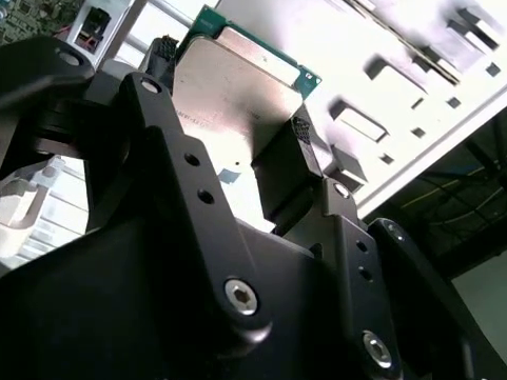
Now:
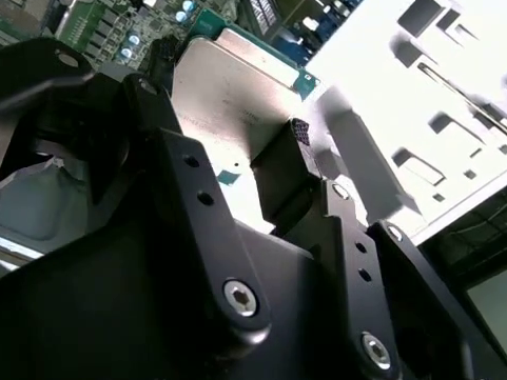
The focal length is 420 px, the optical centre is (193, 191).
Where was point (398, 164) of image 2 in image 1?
[334, 117]
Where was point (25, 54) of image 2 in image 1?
on the gripper
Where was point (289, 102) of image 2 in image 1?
moved
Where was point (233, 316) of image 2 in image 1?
on the gripper
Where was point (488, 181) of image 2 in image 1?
[438, 139]
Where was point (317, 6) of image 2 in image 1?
out of view
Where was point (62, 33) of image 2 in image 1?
out of view
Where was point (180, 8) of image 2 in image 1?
out of view
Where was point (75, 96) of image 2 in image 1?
on the gripper
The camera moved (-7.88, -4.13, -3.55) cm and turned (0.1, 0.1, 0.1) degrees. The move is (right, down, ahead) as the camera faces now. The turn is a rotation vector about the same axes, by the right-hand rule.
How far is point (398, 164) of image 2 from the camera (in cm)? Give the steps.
Match in image 1: (334, 117)
Lens distortion: small
Corrected for the turn = (334, 117) rotated by (-0.1, -0.1, -0.1) degrees = (333, 118)
Shift in x = 333 - 398 = -65 px
Pixels from centre = 333 - 193 = 140 px
Depth = (focal length * move right - pixels from centre * move ahead) / shift = (420 * (-7.88) - 140 * (-3.55)) / (-65) = (-3309.6 - (-497)) / (-65) = -2812.6 / (-65) = 43.3 cm
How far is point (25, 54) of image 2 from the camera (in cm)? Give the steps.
Match in image 1: it moves with the camera, so can't triangulate
Depth by eye: about 9.9 cm
